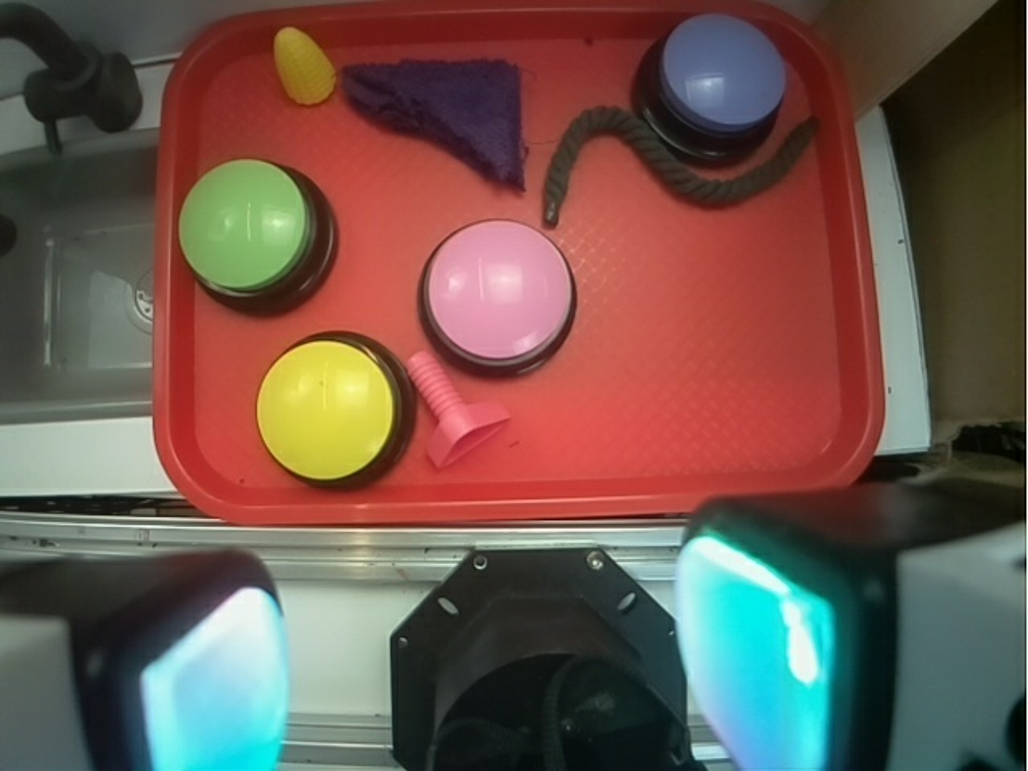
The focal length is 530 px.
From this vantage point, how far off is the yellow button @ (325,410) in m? 0.264
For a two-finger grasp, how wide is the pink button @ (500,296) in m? 0.081
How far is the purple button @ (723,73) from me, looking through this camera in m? 0.274
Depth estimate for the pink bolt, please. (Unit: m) 0.260
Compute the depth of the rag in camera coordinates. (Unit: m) 0.293
